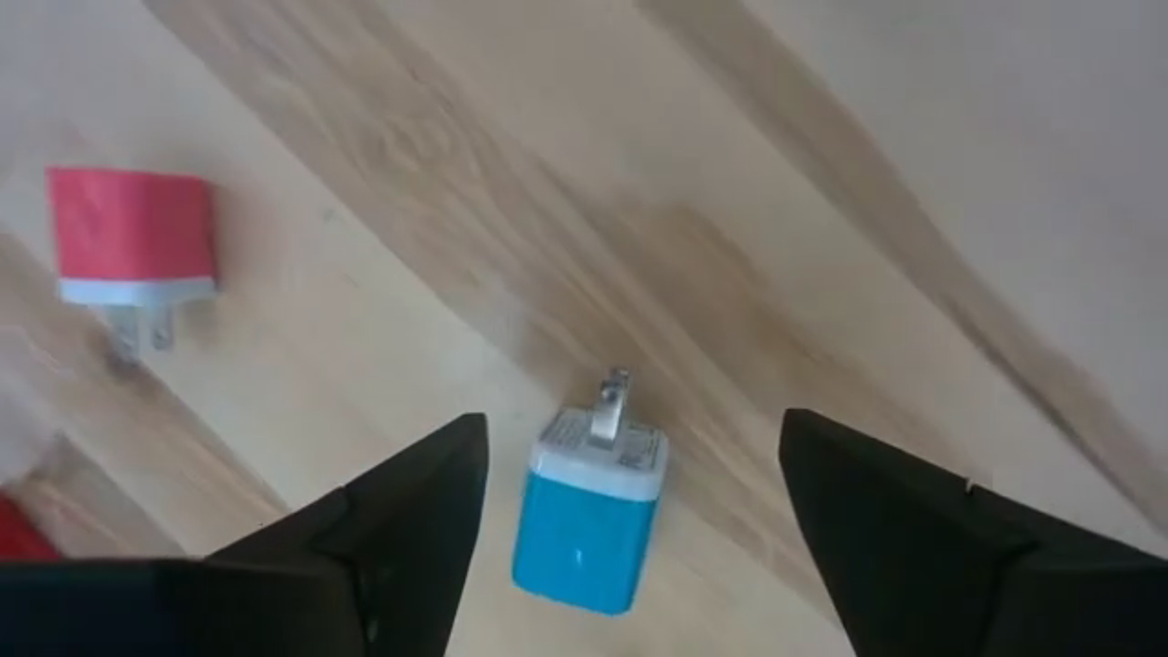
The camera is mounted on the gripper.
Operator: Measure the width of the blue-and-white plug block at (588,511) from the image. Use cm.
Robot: About 3.5 cm.
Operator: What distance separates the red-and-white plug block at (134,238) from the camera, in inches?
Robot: About 6.2 in.
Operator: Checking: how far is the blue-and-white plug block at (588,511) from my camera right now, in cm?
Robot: About 15.2 cm.
